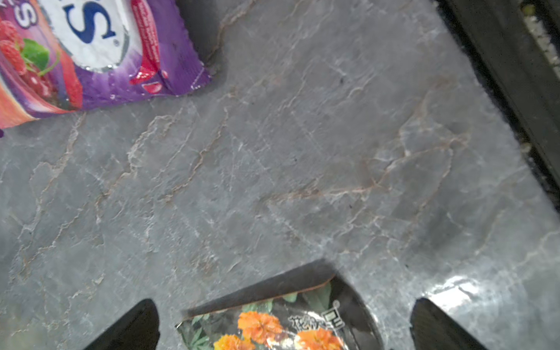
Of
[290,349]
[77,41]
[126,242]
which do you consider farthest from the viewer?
[126,242]

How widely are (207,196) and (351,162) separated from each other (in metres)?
0.075

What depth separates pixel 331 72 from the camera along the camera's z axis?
10.3 cm

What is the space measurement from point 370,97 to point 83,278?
0.215 metres

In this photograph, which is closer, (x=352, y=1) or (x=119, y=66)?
(x=352, y=1)

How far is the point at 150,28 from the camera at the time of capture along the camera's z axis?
0.109 m

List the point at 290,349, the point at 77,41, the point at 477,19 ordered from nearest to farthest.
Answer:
the point at 477,19, the point at 77,41, the point at 290,349

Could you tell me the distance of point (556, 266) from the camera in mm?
95

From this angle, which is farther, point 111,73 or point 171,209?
point 171,209

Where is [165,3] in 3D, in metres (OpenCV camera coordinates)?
(-0.044, -0.063, 0.100)

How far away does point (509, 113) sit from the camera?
0.296 feet

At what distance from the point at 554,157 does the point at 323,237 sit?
0.295 feet

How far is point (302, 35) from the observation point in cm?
10.3

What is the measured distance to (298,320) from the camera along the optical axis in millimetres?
131

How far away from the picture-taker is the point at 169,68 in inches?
4.43

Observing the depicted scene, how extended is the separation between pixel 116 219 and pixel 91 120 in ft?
0.185

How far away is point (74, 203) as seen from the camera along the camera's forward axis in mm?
172

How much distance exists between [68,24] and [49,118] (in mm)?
77

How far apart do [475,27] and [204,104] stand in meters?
0.113

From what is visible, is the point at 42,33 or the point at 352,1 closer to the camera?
the point at 352,1

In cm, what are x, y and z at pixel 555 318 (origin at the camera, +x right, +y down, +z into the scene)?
(10.6, 5.1, 9.9)

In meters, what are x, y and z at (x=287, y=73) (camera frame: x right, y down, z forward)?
(0.003, -0.040, 0.108)

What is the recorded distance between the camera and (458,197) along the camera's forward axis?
10.0 centimetres
